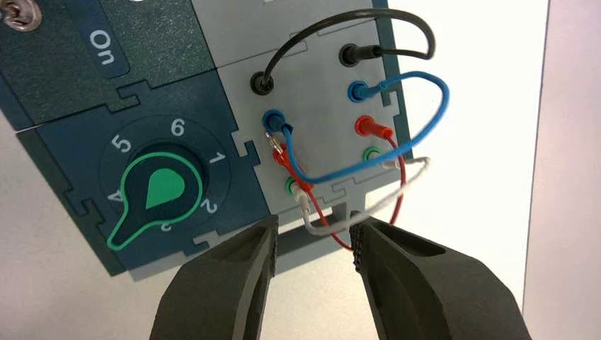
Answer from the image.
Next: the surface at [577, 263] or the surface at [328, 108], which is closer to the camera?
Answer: The surface at [328, 108].
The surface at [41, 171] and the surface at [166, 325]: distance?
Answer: About 152 millimetres.
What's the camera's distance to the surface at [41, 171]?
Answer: About 165 millimetres.
